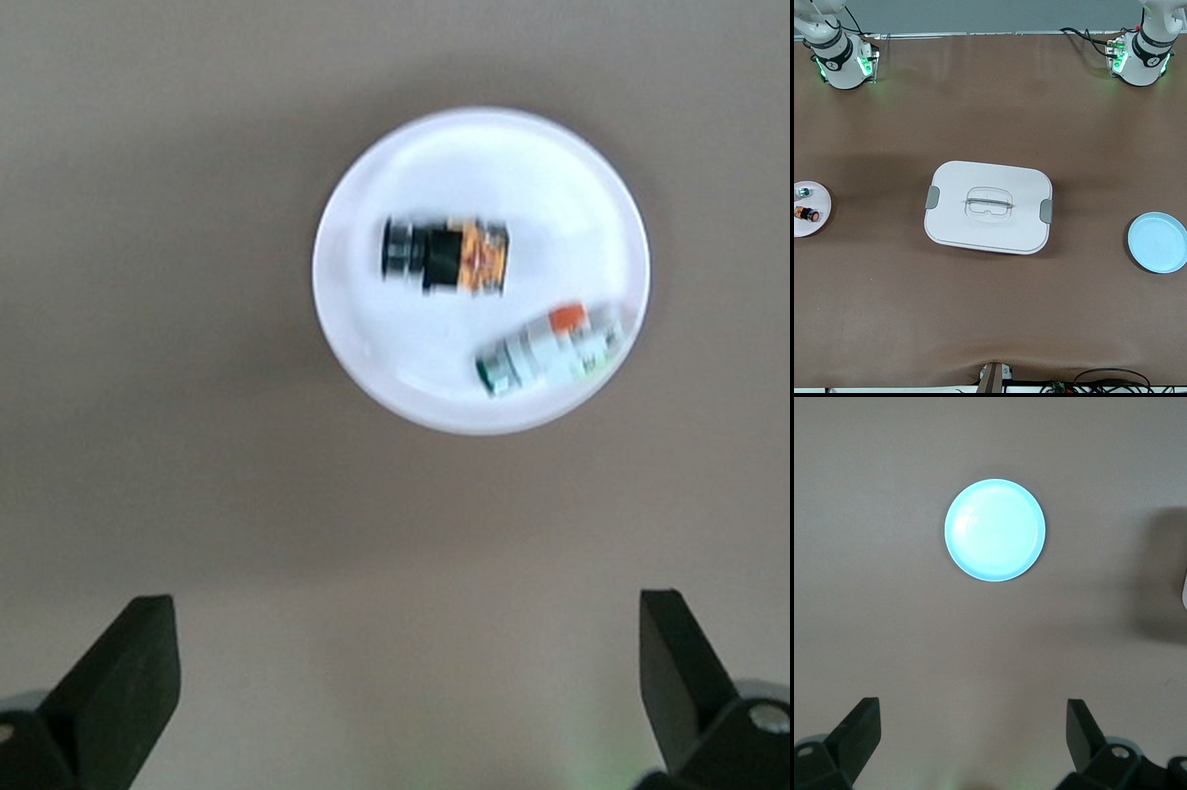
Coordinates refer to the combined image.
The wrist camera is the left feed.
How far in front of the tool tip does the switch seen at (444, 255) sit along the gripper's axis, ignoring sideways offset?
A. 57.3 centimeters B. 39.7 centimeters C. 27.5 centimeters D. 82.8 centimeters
C
